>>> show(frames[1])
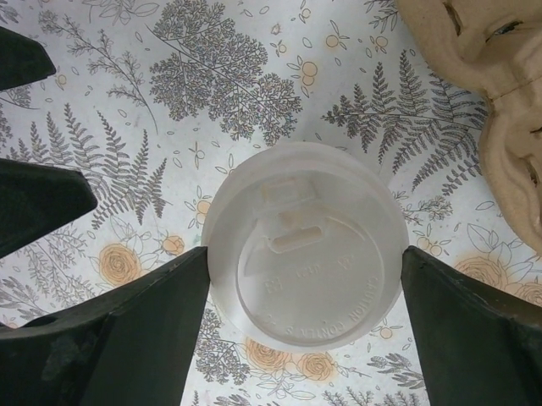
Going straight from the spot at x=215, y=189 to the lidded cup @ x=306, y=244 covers 6.3 inches.
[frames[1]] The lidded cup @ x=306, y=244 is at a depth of 5.8 inches.
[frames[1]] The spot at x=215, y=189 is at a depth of 11.6 inches.
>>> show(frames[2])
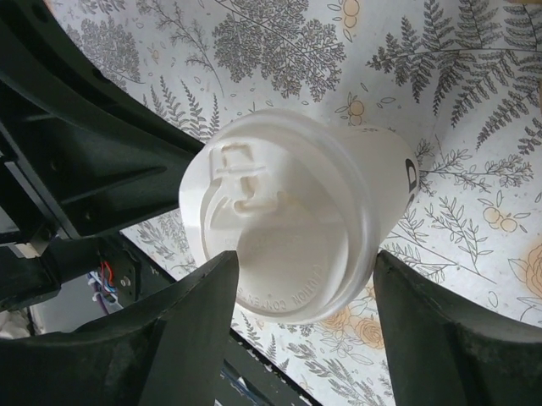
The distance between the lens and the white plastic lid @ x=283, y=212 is 5.4 inches.
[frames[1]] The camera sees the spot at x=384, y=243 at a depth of 5.7 inches.
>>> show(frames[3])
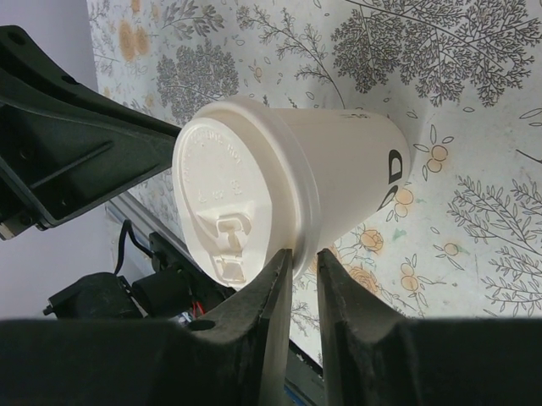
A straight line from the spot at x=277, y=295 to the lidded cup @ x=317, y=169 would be 2.8 inches long.
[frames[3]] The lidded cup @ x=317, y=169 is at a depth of 6.0 inches.
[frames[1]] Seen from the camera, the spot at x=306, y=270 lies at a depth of 6.0 inches.
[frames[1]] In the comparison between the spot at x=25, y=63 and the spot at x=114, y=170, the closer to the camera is the spot at x=25, y=63.
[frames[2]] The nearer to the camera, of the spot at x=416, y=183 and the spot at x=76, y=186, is the spot at x=76, y=186.
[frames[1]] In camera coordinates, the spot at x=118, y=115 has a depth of 12.0 inches.
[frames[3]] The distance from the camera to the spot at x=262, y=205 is 5.6 inches.
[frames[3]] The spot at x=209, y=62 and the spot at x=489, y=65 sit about 9.8 inches from each other.
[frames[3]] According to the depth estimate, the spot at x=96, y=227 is 28.6 inches from the camera.
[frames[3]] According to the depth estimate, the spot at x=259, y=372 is 2.3 inches from the camera.
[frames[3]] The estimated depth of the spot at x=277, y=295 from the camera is 3.8 inches.
